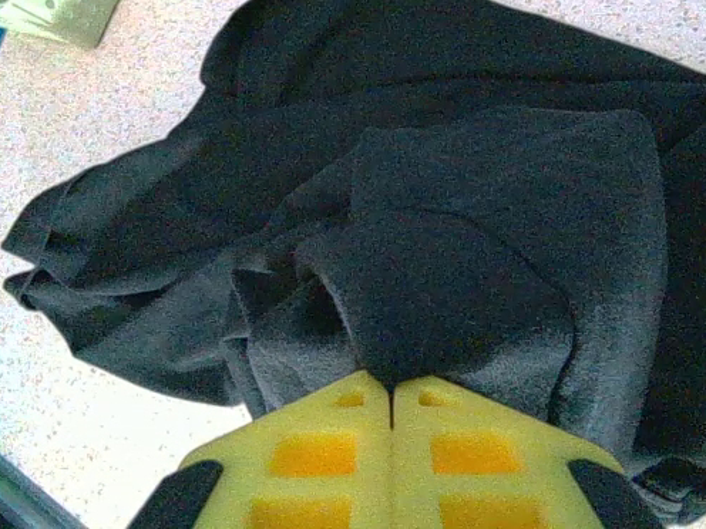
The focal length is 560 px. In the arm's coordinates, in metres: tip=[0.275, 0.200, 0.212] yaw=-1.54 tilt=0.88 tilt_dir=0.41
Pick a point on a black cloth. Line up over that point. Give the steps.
Black cloth: at (589, 223)
Where the gripper would land: (565, 392)
Gap right in the image ≈ 0.031 m
Gap up in the image ≈ 0.039 m
Image right, in the arm's axes = (cos(yaw), sin(yaw)) = (cos(-1.54), sin(-1.54)) = (0.031, -1.000)
Image up, in the arm's axes = (-sin(yaw), cos(yaw)) = (1.000, 0.031)
Move = gap right * image right + gap up * image up = 0.031 * (0.031, -1.000) + 0.039 * (1.000, 0.031) = (0.040, -0.030) m
Goal = tip + move = (0.275, 0.200) + (0.040, -0.030) = (0.315, 0.170) m
Length of the move = sqrt(0.040^2 + (-0.030)^2) = 0.050 m
Lined up to begin with (within 0.02 m)? 0.050 >= 0.02, so no
